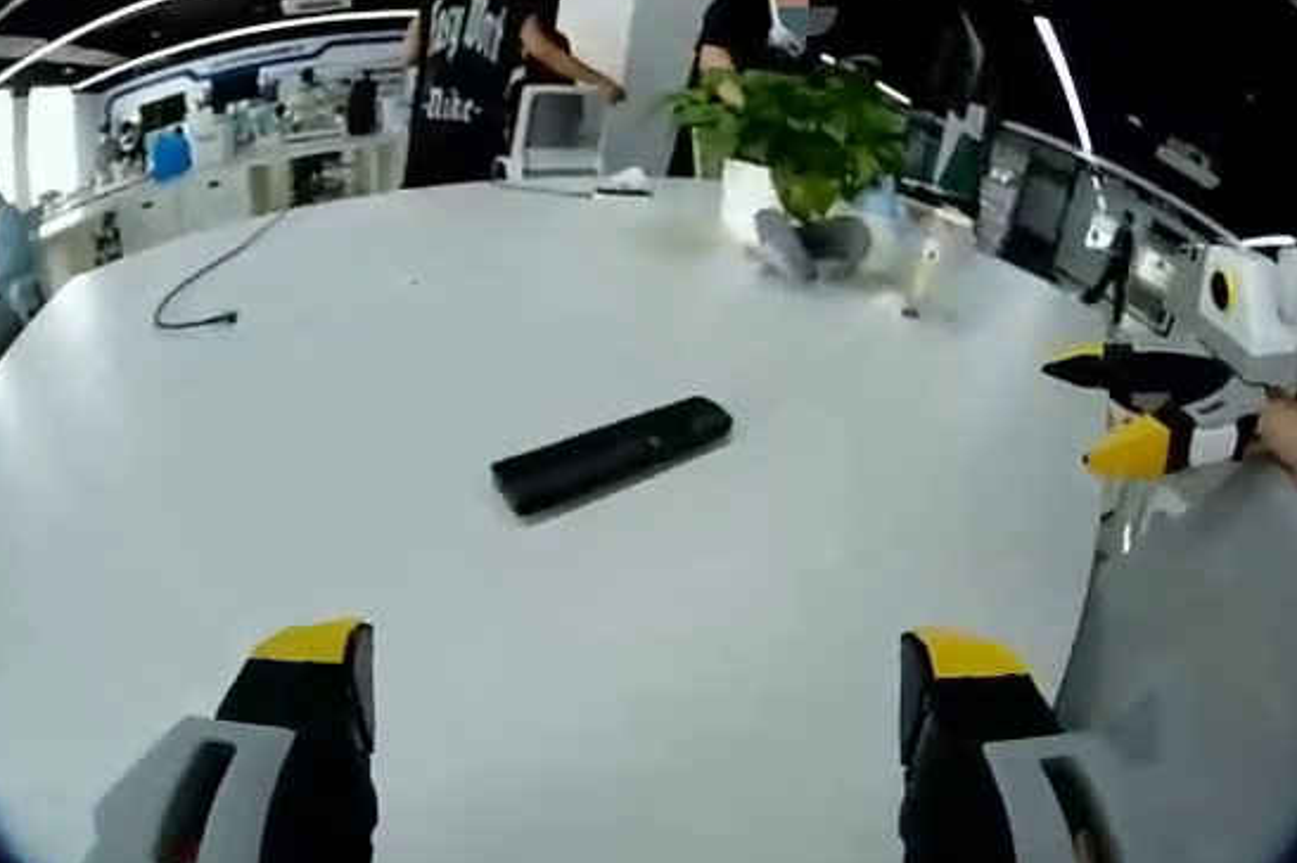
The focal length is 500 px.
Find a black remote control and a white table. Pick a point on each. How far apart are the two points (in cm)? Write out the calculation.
Black remote control: at (610, 454), depth: about 27.8 cm
White table: at (333, 390), depth: about 30.8 cm
Difference across the image: about 20.6 cm
Depth difference = 30.8 - 27.8 = 3.0 cm
Total distance = sqrt(difference across the image^2 + depth difference^2) = sqrt(20.6^2 + 3.0^2) = 20.8 cm
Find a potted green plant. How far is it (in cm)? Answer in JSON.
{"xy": [802, 164], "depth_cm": 61.4}
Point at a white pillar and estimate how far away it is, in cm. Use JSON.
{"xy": [641, 22], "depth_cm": 244.6}
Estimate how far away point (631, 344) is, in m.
0.415
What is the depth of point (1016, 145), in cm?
415.5
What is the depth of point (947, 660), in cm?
7.4
